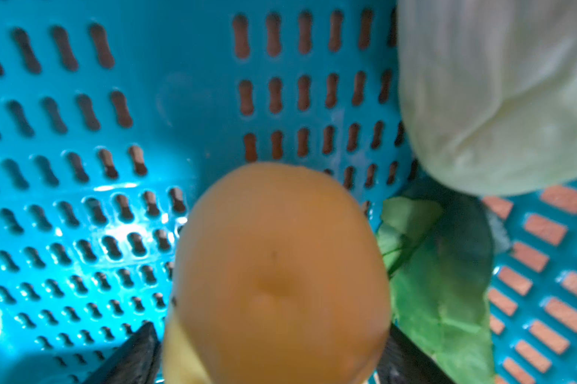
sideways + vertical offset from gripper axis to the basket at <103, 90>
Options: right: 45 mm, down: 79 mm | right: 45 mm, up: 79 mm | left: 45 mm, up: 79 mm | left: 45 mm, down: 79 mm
left: 45 mm, up: 79 mm
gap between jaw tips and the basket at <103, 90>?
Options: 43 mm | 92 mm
92 mm
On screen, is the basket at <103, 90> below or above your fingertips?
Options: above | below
above
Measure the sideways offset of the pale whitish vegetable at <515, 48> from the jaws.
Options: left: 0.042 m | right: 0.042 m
right: 0.042 m
